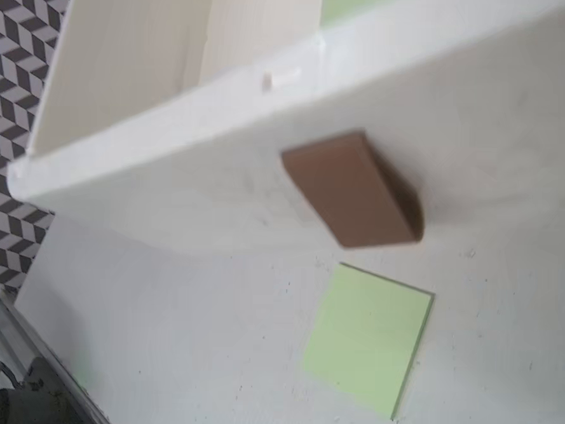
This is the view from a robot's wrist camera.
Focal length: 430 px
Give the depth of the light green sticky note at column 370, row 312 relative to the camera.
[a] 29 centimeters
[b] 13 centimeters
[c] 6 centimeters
[a]
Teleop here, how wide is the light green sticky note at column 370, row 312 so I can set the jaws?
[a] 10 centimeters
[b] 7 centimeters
[b]
